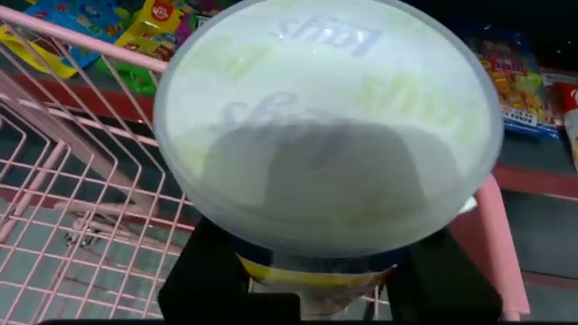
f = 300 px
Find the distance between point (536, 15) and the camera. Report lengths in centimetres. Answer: approximately 53.3 centimetres
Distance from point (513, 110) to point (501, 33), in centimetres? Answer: approximately 18.8 centimetres
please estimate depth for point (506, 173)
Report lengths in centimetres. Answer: approximately 44.2 centimetres
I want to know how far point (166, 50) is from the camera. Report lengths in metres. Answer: approximately 0.434 metres
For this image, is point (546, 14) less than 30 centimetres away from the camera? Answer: nope
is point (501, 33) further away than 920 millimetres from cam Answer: nope
